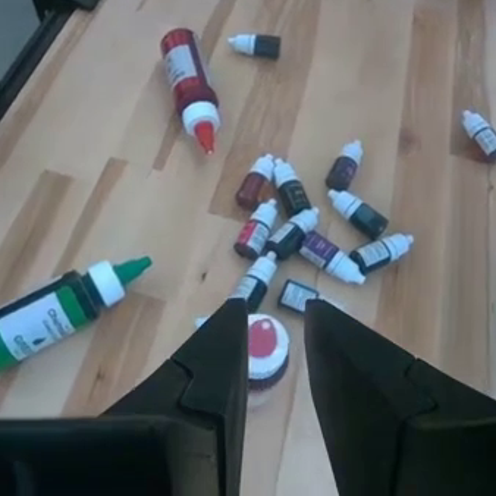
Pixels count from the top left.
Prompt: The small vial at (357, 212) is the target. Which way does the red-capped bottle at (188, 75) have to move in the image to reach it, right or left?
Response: right

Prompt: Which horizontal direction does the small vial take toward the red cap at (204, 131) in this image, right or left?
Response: left

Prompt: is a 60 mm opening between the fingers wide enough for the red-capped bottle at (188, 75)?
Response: Yep

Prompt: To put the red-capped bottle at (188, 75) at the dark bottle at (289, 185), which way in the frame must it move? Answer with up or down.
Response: down

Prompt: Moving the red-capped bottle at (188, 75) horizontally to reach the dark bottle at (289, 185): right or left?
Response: right

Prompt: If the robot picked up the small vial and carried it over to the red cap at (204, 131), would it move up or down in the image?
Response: up

